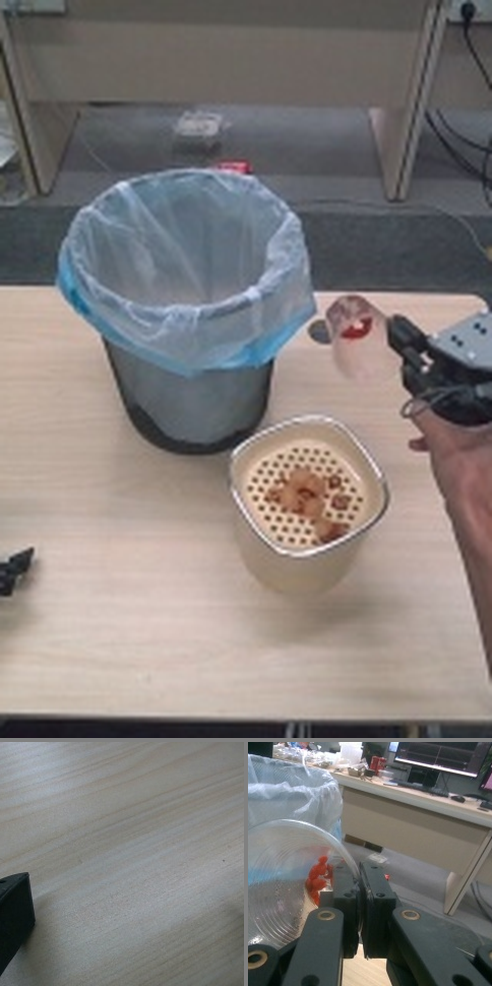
the spot at pixel <383, 865> camera range:
6.8 feet
the spot at pixel <346, 760> camera range:
5.7 feet
the spot at pixel <356, 786> camera range:
4.9 feet
the spot at pixel <365, 833> camera range:
5.4 feet
the spot at pixel <481, 862> camera range:
4.8 feet
the spot at pixel <450, 802> camera range:
4.7 feet
